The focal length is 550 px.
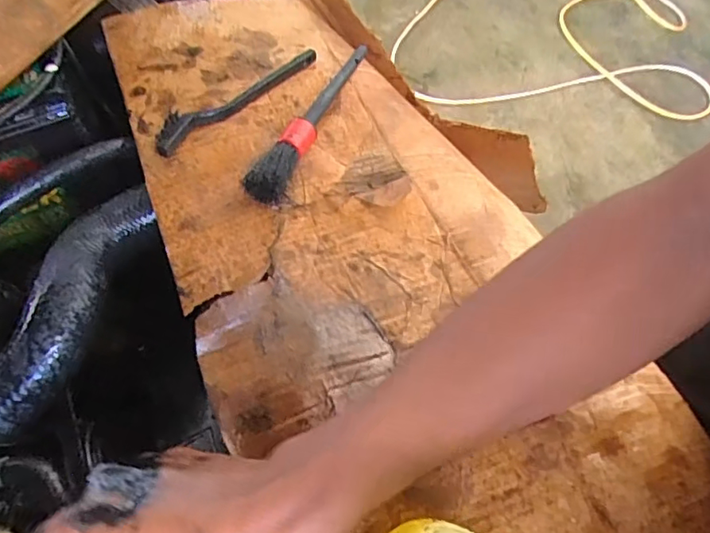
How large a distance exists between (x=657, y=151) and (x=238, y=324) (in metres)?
1.821

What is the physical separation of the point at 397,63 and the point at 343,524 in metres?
2.048

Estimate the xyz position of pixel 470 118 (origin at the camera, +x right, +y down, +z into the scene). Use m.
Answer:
(0.399, -0.510, 1.895)

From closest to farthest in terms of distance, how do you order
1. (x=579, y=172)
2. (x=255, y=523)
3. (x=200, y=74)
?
(x=255, y=523) < (x=200, y=74) < (x=579, y=172)

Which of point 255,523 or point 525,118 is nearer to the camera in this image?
point 255,523

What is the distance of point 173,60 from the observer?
1.632 feet

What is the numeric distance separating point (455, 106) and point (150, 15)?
156.2 cm

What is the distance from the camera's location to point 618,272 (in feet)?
0.934

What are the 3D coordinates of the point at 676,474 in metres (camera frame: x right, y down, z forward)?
(0.195, 0.126, 0.333)

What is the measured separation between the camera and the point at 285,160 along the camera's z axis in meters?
0.402

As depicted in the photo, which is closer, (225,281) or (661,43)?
(225,281)

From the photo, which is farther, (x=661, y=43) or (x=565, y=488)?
(x=661, y=43)

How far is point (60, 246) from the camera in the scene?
15.26 inches

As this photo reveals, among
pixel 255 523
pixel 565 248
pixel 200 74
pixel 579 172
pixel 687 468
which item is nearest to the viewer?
pixel 255 523

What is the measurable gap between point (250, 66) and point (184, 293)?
8.97 inches

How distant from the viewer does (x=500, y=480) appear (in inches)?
12.56

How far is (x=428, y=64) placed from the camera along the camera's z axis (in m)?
2.093

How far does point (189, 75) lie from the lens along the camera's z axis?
1.585 feet

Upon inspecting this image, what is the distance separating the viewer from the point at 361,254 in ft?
1.287

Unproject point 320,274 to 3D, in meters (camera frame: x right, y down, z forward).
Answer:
(-0.024, 0.006, 0.380)

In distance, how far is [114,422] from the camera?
679 millimetres

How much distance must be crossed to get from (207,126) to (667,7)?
2331mm

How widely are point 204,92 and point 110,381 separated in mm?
404
